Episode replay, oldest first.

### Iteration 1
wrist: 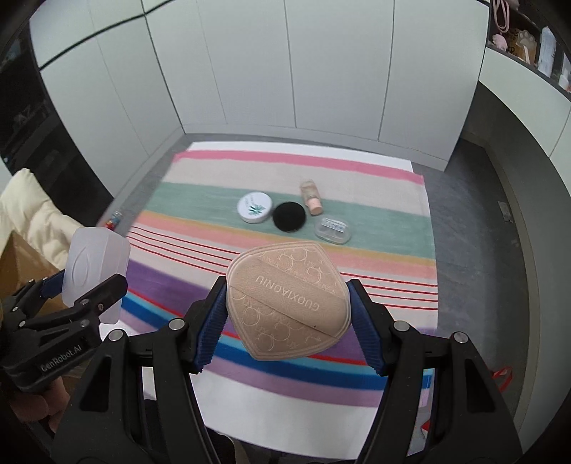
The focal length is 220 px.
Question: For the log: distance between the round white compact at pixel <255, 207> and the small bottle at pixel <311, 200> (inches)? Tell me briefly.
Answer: ~3.6 inches

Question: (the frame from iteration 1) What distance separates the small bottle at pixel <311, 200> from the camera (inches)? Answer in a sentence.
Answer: It's roughly 13.6 inches from the lens.

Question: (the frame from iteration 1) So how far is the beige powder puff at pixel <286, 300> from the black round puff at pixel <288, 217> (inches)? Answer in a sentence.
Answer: That's roughly 9.7 inches.


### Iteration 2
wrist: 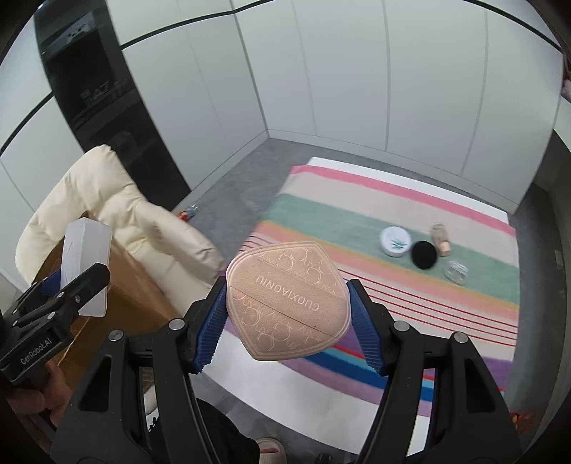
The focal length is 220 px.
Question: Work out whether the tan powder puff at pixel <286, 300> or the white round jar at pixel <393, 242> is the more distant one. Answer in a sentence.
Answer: The white round jar is more distant.

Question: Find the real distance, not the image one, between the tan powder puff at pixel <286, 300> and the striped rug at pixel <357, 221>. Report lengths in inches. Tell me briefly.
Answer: Somewhere around 13.1 inches.

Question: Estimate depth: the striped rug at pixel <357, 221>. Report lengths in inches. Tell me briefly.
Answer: 16.0 inches from the camera.

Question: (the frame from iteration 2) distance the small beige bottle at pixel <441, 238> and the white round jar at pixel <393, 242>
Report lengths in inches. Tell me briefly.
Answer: Approximately 3.8 inches.


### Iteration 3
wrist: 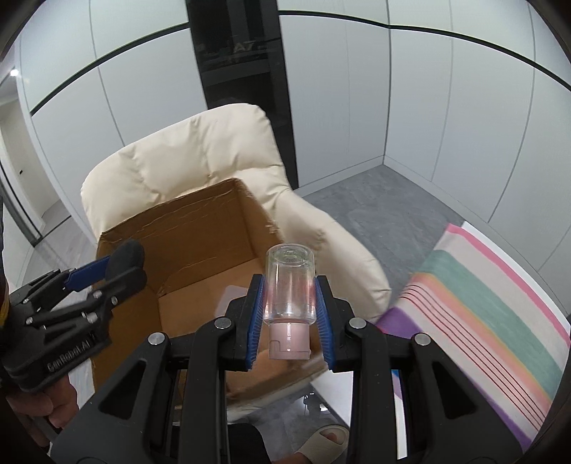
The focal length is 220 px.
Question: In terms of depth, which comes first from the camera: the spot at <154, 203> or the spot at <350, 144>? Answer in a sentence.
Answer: The spot at <154, 203> is closest.

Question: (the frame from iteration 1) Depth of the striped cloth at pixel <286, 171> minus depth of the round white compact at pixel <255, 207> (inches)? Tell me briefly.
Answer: 2.6 inches behind.


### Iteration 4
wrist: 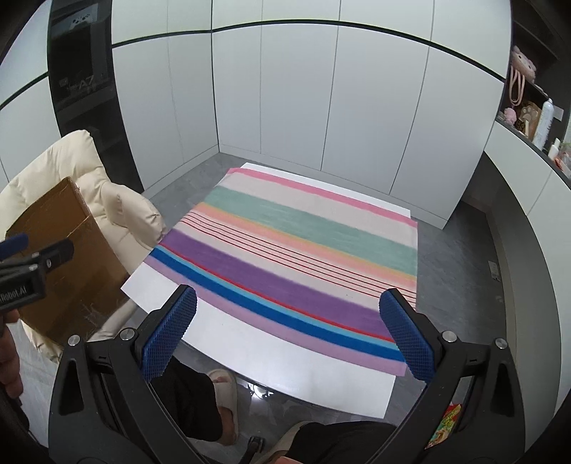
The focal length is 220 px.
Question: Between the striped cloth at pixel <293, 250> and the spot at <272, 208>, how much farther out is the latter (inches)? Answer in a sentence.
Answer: The spot at <272, 208> is 3.6 inches farther back.


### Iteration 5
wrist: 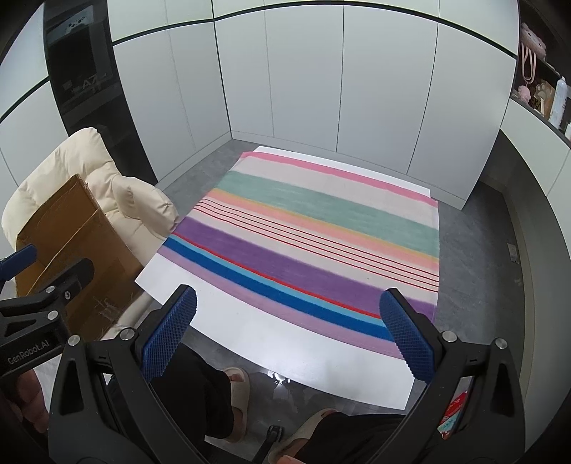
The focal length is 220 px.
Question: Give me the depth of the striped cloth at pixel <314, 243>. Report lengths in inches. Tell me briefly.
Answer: About 16.6 inches.

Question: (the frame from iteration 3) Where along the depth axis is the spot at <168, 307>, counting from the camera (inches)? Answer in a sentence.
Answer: Its depth is about 16.2 inches.

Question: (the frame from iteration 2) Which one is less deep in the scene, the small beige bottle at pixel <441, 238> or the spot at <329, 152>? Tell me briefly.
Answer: The small beige bottle at pixel <441, 238>.

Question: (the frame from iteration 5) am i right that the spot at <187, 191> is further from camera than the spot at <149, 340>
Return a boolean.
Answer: true

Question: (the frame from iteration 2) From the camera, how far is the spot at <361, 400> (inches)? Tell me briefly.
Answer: Estimated at 8.4 inches.

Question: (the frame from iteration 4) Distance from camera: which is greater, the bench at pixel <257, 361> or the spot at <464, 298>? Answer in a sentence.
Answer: The spot at <464, 298> sits farther back.

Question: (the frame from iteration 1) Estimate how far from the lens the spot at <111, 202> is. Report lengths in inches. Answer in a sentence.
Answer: It's about 39.8 inches away.

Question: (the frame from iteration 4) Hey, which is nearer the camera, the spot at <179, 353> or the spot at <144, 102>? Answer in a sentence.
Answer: That would be the spot at <179, 353>.

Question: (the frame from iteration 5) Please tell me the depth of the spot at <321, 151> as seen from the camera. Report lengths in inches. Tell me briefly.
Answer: Approximately 54.8 inches.

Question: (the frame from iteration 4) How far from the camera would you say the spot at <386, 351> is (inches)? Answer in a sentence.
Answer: I'd estimate 11.9 inches.

